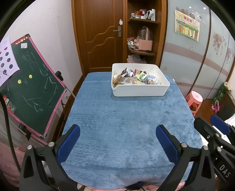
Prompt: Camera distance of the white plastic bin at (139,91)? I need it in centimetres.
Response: In camera coordinates, the white plastic bin at (139,91) has a depth of 44.1 centimetres.

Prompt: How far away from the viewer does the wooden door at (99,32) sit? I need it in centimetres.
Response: Relative to the camera, the wooden door at (99,32) sits at a depth of 117.7 centimetres.

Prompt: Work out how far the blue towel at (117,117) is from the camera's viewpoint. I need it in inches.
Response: From the viewpoint of this photo, the blue towel at (117,117) is 15.2 inches away.

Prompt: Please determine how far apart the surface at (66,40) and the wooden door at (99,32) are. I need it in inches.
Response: A straight line from the surface at (66,40) to the wooden door at (99,32) would be 22.0 inches long.

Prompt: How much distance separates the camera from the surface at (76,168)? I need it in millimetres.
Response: Looking through the camera, the surface at (76,168) is about 227 millimetres away.

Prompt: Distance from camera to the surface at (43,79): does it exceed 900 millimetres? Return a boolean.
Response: False

